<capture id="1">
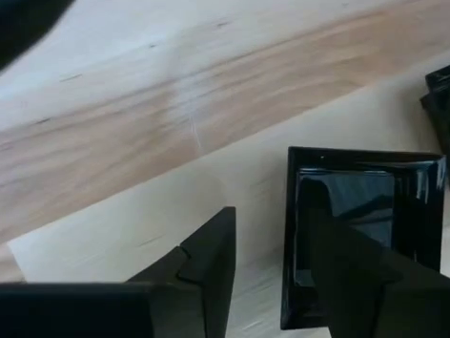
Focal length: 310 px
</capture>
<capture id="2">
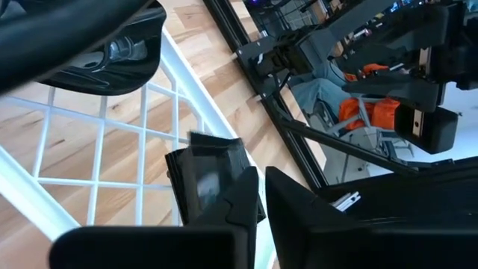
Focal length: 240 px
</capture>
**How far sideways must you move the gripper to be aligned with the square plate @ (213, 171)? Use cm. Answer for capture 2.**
Just about 2.7 cm left.

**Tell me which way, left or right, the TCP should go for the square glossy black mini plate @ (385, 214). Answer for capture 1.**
Right, that's it.

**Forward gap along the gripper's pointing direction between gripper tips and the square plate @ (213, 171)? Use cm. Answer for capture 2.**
Roughly 3.9 cm.

